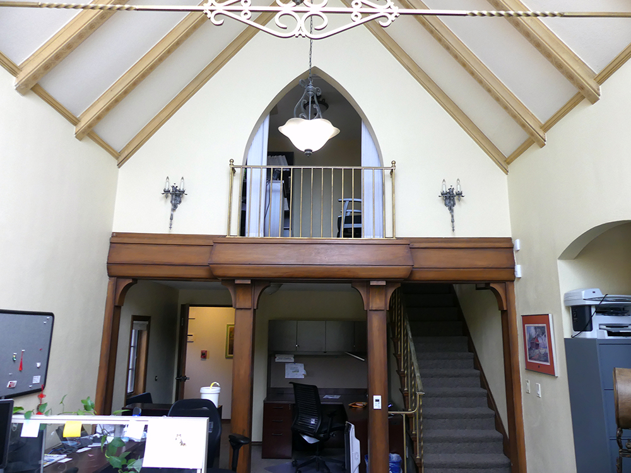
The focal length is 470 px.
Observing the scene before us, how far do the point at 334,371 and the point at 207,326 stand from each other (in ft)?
10.4

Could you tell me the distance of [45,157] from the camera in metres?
3.95

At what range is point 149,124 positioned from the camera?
5.28 metres

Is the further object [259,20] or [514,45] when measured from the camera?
[259,20]

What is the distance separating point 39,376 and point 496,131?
493cm

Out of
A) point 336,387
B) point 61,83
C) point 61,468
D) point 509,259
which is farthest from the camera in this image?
point 336,387

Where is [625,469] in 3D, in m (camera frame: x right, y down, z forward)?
(2.15, 1.61, 3.27)

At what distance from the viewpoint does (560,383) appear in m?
4.12

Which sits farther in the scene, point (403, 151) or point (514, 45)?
point (403, 151)

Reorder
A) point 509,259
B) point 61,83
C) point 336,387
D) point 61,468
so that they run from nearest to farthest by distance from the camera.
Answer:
point 61,468 < point 61,83 < point 509,259 < point 336,387

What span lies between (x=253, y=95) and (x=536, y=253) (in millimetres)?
3470

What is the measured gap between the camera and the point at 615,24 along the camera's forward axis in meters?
3.24

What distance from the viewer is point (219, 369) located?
9.34 meters

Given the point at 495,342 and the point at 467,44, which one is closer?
the point at 467,44

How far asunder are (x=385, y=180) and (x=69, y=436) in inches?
152

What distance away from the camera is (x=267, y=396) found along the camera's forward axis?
7.40m

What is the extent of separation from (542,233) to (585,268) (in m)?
0.49

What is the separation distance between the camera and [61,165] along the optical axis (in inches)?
165

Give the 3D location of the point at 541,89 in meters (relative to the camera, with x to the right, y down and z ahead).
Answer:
(1.99, -1.29, 4.17)

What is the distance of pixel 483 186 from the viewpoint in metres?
5.25

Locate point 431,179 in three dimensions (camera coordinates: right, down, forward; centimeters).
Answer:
(128, -63, 524)

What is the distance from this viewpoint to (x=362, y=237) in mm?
5066

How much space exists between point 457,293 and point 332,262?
11.2ft
